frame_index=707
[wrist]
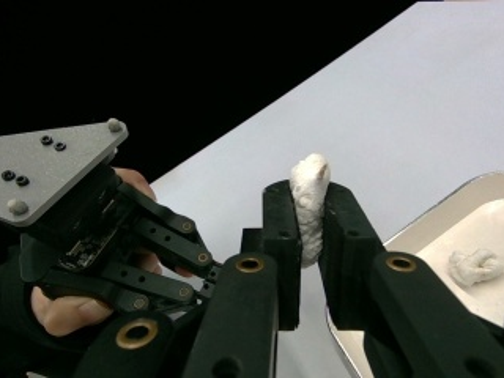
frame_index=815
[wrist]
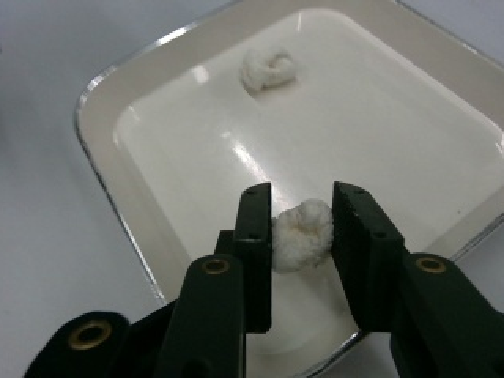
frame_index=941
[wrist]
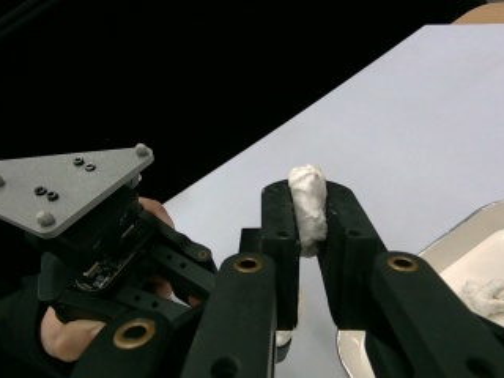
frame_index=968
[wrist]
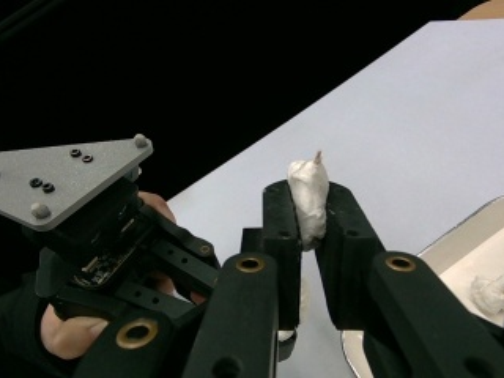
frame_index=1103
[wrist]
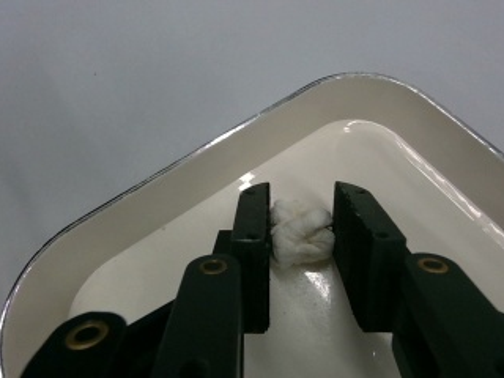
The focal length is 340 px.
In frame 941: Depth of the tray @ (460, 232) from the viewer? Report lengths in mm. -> 201
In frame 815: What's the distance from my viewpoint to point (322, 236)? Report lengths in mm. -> 90
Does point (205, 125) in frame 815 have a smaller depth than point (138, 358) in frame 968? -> nope
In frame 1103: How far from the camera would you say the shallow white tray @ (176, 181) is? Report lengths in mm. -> 116
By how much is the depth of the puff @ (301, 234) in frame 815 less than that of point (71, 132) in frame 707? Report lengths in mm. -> 70
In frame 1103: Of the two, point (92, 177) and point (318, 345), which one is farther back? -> point (92, 177)
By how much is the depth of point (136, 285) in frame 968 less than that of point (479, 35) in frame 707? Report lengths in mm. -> 167
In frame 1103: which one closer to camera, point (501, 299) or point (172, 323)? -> point (172, 323)
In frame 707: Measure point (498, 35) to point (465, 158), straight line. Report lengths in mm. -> 186
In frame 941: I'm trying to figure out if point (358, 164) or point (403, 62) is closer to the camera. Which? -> point (358, 164)
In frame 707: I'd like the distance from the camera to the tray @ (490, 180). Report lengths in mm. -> 200
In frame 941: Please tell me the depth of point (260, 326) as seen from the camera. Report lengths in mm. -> 54
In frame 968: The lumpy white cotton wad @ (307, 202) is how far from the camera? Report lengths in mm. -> 103
